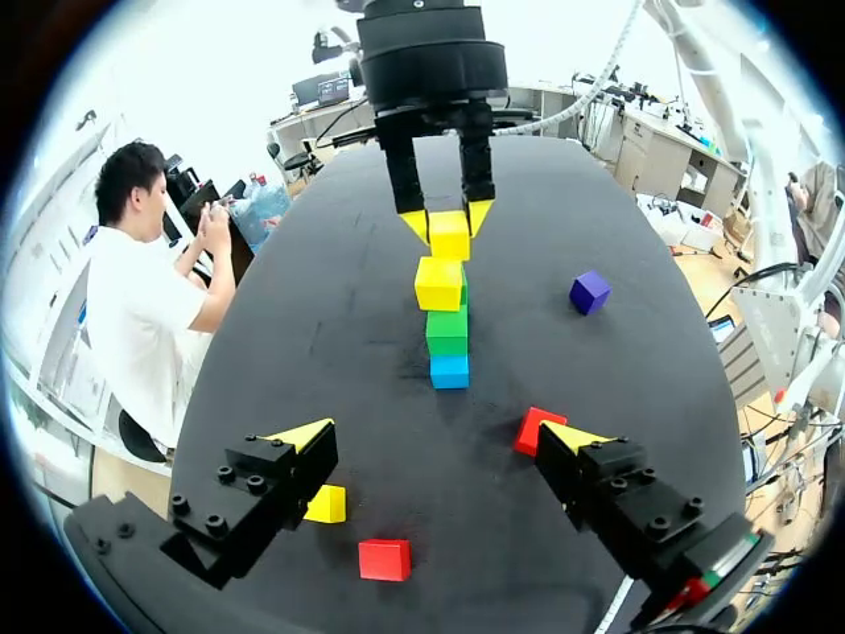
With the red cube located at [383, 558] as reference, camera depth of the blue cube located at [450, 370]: farther.
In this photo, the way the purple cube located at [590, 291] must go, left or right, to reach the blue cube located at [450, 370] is left.
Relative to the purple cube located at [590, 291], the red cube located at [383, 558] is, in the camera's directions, 191 mm to the left, 192 mm down and 109 mm back.
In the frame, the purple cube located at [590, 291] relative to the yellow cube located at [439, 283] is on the right.
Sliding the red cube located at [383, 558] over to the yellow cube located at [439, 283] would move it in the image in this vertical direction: up.
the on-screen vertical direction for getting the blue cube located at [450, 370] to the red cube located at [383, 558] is down
